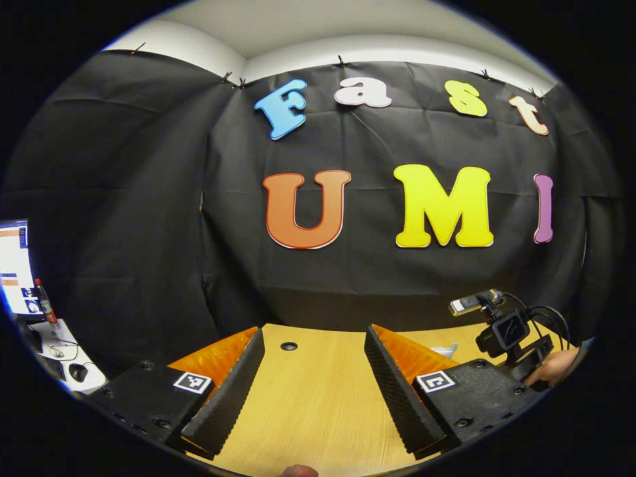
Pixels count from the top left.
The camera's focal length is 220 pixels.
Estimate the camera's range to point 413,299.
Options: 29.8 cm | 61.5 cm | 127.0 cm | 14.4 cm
61.5 cm
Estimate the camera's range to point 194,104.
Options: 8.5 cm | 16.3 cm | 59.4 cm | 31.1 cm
59.4 cm
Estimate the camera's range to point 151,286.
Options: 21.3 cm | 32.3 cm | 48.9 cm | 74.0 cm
48.9 cm
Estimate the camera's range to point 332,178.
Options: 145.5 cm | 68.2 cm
68.2 cm
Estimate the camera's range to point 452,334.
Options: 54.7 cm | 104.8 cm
54.7 cm
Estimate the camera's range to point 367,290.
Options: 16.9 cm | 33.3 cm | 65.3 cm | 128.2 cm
65.3 cm
